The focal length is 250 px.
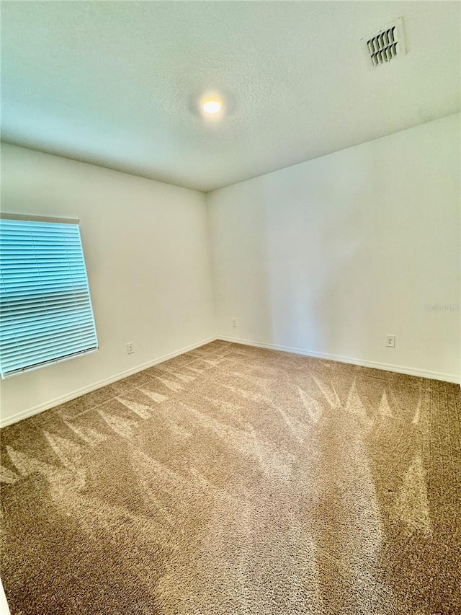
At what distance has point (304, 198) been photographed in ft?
9.61

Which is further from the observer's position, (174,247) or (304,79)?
(174,247)

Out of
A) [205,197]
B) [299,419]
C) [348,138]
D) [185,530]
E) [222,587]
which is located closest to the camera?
[222,587]

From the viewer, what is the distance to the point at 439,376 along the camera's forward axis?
238cm

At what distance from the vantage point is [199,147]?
2328 millimetres

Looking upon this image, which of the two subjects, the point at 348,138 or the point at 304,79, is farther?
the point at 348,138

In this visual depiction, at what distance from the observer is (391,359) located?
2.62 meters

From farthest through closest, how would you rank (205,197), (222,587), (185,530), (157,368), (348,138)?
(205,197) > (157,368) > (348,138) > (185,530) > (222,587)

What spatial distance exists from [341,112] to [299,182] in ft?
3.34

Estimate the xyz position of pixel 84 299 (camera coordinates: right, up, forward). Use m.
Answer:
(-1.53, 0.08, 2.60)

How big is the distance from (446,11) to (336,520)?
2.48 m

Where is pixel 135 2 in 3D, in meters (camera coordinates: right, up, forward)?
(-0.40, 1.29, 1.05)

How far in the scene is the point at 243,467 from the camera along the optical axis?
1552 mm

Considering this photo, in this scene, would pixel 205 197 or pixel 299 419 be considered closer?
pixel 299 419

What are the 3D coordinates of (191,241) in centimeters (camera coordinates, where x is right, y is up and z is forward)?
(-58, 98, 367)

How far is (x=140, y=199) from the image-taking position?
2998 millimetres

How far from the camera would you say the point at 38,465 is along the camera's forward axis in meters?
1.68

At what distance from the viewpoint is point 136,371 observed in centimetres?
305

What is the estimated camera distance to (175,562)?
42.2 inches

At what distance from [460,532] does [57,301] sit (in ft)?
10.5

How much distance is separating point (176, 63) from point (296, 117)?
102 cm

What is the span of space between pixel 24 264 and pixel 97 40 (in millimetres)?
1803

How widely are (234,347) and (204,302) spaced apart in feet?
2.85
